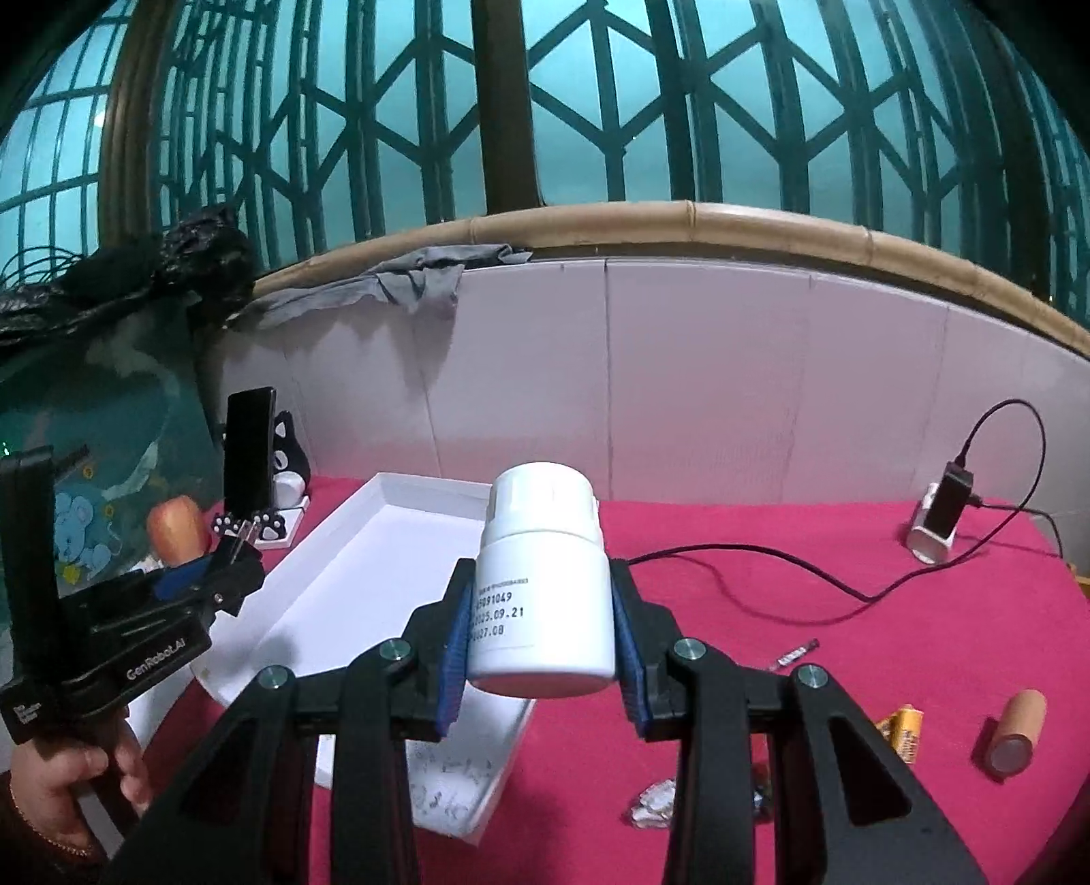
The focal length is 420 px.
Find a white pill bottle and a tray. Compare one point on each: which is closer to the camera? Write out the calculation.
White pill bottle: at (542, 586), depth ≈ 9.0 cm
Tray: at (341, 545), depth ≈ 39.5 cm
Depths: 9.0 < 39.5
Closer: white pill bottle
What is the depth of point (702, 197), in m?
0.461
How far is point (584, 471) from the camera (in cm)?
44.5
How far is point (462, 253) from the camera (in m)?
0.367
